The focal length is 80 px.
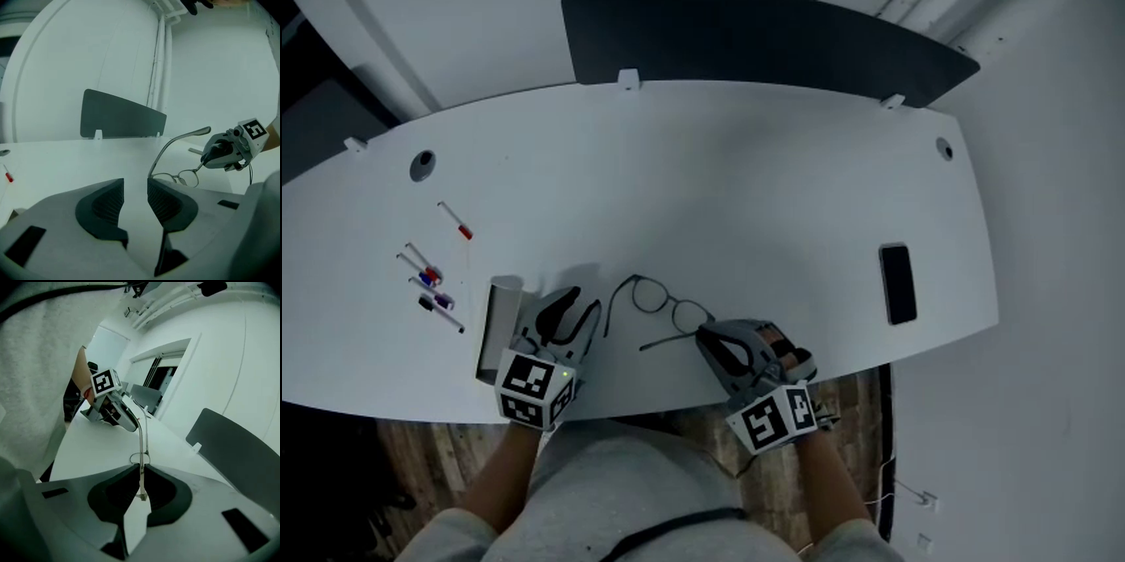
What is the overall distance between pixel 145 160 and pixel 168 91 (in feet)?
3.271

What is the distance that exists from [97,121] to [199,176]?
0.516 metres

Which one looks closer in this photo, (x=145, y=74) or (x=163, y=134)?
(x=145, y=74)

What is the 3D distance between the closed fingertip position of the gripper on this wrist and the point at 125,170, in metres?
0.122

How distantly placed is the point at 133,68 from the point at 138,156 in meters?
0.750

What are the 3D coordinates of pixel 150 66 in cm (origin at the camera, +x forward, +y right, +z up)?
(71.8, 11.6, 79.6)

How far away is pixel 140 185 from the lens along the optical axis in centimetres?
17.4

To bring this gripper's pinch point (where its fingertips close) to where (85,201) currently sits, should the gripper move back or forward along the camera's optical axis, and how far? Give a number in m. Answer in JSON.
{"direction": "back", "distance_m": 0.067}

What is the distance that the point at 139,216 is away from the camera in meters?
0.102

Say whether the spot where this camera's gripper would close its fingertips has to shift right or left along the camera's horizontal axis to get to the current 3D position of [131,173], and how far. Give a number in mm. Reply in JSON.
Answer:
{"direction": "left", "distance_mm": 26}

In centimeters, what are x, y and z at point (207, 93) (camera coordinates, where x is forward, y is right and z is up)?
(70.1, 74.4, 51.5)

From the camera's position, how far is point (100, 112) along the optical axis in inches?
15.79

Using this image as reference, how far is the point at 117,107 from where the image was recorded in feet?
1.518

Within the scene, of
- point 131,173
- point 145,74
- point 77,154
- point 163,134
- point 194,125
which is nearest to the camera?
point 131,173

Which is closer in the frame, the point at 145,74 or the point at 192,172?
the point at 192,172

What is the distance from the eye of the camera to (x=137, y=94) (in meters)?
0.711

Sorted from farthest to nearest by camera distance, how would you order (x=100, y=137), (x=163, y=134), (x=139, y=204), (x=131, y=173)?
1. (x=163, y=134)
2. (x=100, y=137)
3. (x=131, y=173)
4. (x=139, y=204)

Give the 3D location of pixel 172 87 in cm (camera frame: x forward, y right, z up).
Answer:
(90.6, 41.5, 66.6)

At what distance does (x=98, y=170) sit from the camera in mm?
195

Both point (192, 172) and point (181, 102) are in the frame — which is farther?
point (181, 102)

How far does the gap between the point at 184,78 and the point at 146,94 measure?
1.811 feet

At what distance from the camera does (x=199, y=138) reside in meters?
0.826

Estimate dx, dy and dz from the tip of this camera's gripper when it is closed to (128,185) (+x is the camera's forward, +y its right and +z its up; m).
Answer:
(0.058, -0.028, -0.048)

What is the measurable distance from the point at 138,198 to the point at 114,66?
2.492ft

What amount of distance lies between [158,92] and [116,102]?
516mm

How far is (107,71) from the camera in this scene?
0.455m

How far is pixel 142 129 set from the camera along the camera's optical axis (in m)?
0.686
